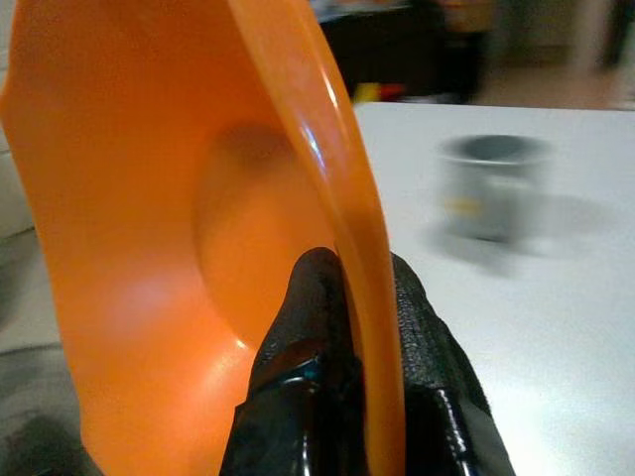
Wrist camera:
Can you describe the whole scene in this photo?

A gripper with dark fingers is pinching the rim of a smooth, glossy dish-like object in the foreground. Behind it is a pale table with a blurry cup standing on it. The rest of the background is out of focus, with some dark shapes beyond the table.

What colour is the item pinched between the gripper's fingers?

Bright orange.

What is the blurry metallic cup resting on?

The cup is resting on a white tabletop.

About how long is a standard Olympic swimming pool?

50 metres.

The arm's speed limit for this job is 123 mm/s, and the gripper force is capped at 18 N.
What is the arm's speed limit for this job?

123 mm/s.

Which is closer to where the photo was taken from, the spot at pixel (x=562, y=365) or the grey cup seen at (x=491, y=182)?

Of the spot at pixel (x=562, y=365) and the grey cup seen at (x=491, y=182), the shallower in depth is the spot at pixel (x=562, y=365).

